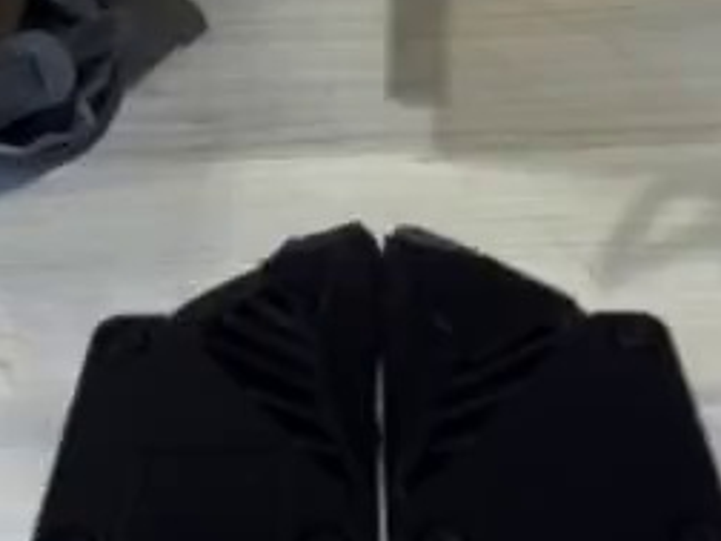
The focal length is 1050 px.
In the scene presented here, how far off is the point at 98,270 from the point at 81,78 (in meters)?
0.102

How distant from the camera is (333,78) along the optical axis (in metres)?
0.272

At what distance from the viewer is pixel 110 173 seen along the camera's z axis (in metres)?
0.304

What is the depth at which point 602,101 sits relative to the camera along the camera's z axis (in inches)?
10.30

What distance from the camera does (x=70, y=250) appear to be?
324 millimetres

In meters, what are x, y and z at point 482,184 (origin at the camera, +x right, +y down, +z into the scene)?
(0.033, -0.023, 0.282)

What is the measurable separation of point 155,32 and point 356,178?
67 mm

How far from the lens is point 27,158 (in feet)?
0.746

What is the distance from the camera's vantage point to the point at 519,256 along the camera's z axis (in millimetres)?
293

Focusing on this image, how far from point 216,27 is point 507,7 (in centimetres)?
7.6

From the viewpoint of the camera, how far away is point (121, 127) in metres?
0.294

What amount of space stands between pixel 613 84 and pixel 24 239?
0.600ft

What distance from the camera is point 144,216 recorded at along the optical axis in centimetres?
31.1

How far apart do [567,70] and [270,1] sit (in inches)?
3.04

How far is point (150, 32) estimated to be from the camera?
275 mm

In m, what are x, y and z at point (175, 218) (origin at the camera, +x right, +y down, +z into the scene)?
(-0.054, -0.015, 0.309)

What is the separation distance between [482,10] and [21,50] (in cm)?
10.9

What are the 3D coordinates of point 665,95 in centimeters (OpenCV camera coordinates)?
(7.6, -4.4, 25.7)
